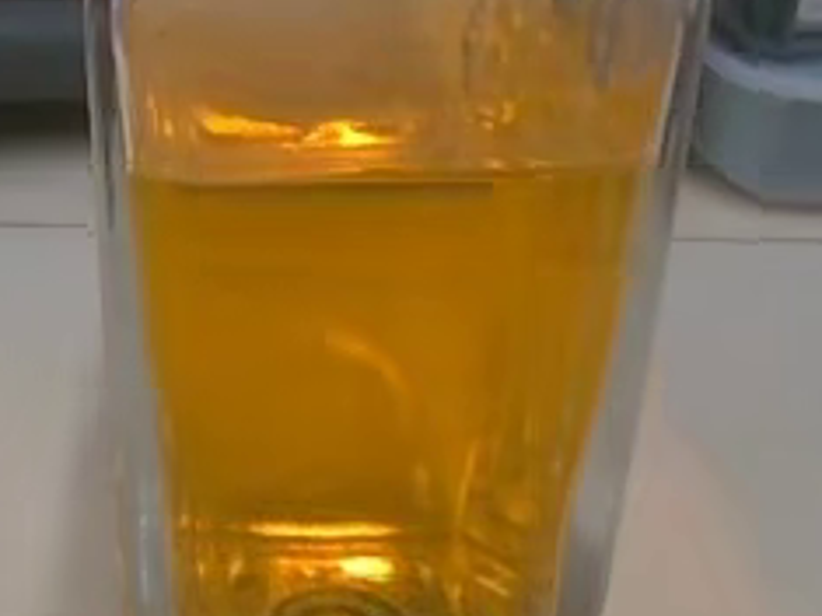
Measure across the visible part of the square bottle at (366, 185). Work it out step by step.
Actual size ≈ 5.3 cm
Endpoints: (100, 195), (681, 174)
Size in the image = sqrt((681 - 100)^2 + (195 - 174)^2) = 581 px
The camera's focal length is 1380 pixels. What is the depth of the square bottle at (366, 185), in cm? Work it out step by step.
Depth = focal length * actual size / size in the image = 1380 * 5.3 / 581 = 12.6 cm
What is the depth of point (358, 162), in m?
0.121
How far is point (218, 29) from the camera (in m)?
0.114
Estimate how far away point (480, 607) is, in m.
0.147
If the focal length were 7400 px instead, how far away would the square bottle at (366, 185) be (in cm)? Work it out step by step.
Depth = focal length * actual size / size in the image = 7400 * 5.3 / 581 = 67.5 cm
